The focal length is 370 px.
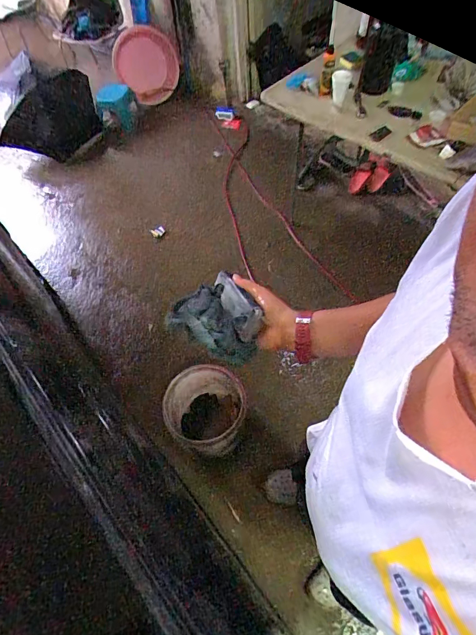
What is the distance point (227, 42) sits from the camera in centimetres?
240.8

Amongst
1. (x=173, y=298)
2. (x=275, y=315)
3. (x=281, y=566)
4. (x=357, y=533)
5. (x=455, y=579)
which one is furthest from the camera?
(x=173, y=298)

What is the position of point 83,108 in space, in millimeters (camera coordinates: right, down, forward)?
(-1001, -1350, 2397)

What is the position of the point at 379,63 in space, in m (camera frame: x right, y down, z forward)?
(0.583, -1.046, 1.528)

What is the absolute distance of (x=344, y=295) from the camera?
225.8 cm

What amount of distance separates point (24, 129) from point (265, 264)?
1668 millimetres

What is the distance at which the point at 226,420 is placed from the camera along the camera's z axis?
60.05 inches

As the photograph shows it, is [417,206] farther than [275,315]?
Yes

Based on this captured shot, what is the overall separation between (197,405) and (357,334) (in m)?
1.085

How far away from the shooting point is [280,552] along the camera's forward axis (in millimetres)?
1335

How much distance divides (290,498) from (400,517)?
1.268 meters

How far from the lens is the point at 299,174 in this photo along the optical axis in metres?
1.969

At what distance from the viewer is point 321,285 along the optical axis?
2232 millimetres

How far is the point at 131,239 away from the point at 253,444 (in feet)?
5.053

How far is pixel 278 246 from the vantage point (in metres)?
2.180

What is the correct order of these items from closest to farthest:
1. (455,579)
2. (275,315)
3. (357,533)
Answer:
(455,579) < (357,533) < (275,315)

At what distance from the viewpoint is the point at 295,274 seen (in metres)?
2.181

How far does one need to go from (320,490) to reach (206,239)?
195.8 cm

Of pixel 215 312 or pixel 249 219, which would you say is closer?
pixel 215 312

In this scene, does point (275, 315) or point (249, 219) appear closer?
point (275, 315)

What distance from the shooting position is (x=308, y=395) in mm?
1489

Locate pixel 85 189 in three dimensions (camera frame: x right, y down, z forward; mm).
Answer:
(-1024, -862, 2488)

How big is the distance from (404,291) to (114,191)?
262.0cm
